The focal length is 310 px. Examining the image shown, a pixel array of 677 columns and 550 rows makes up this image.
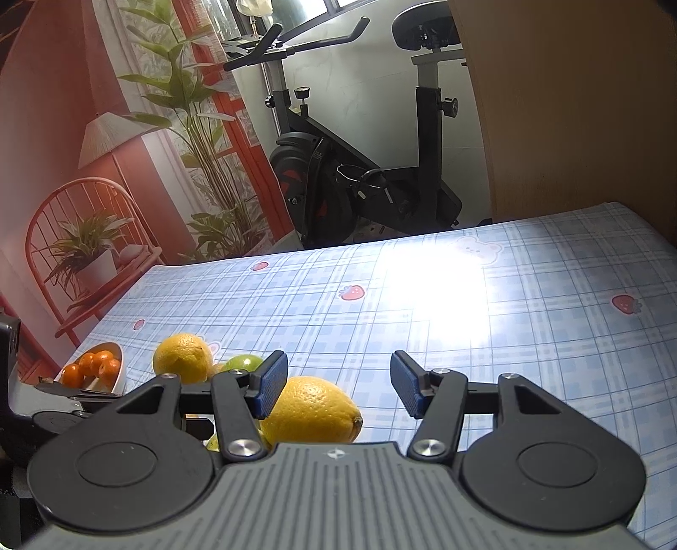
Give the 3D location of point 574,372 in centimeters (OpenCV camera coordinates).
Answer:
(15.3, 6.0, 15.5)

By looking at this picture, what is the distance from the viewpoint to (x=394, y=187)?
33.38 inches

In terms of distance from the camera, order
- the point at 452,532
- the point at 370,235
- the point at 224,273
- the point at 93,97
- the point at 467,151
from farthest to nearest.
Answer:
1. the point at 370,235
2. the point at 467,151
3. the point at 93,97
4. the point at 224,273
5. the point at 452,532

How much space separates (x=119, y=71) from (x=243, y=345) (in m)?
0.884

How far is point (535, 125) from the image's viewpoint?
301 millimetres

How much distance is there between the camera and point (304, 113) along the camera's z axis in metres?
0.937

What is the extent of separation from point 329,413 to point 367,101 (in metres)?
1.158

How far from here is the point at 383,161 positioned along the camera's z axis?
3.814 ft

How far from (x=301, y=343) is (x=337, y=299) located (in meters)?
0.062

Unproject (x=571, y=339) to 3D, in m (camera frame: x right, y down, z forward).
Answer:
(0.165, 0.042, 0.174)

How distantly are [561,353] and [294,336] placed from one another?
0.223m

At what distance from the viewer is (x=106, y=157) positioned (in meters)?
0.655

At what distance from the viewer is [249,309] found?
34.4cm

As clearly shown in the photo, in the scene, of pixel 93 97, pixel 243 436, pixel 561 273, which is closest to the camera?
pixel 243 436

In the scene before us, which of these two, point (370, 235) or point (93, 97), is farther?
point (370, 235)

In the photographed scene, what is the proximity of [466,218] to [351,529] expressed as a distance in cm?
114.3

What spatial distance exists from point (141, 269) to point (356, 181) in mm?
646

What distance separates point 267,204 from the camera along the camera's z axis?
3.520 feet

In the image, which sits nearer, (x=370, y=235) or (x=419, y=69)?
(x=419, y=69)

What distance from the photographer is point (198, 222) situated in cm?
90.9

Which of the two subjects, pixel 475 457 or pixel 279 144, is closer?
pixel 475 457

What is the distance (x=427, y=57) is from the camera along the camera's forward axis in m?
0.566

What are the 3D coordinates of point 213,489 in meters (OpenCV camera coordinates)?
(-0.021, 0.036, 0.043)
